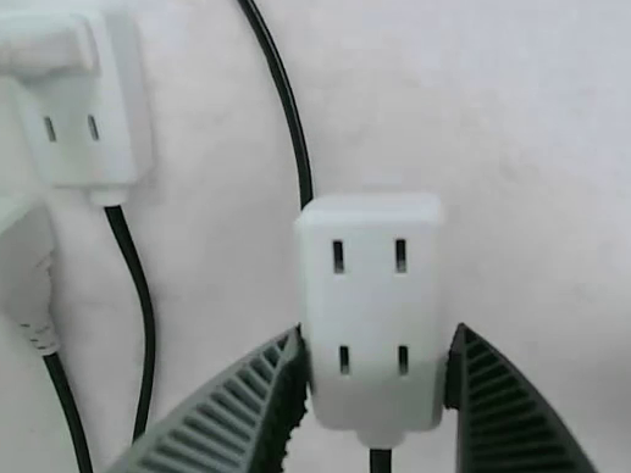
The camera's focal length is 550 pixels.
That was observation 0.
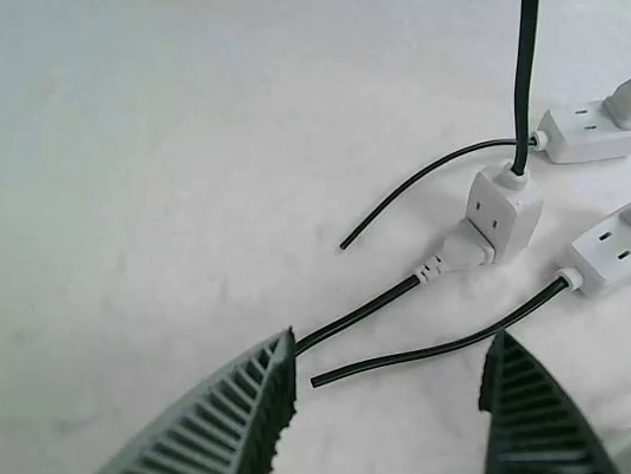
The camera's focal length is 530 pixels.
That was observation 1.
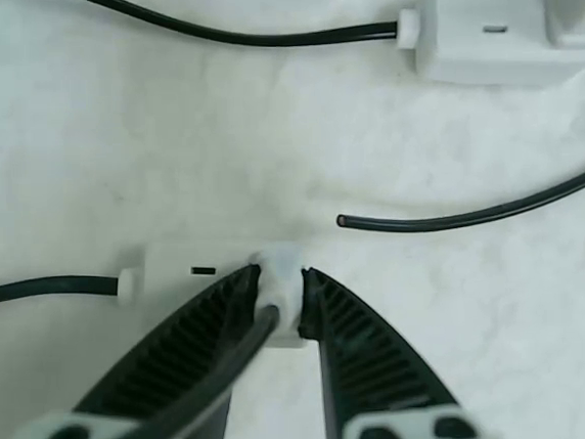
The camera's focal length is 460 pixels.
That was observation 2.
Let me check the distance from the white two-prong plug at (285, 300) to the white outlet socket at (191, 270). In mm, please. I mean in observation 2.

Approximately 33 mm.

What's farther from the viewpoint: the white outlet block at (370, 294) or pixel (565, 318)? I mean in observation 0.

Pixel (565, 318).

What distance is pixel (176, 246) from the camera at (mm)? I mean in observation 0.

Approximately 171 mm.

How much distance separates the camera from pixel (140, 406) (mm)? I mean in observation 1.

Approximately 207 mm.

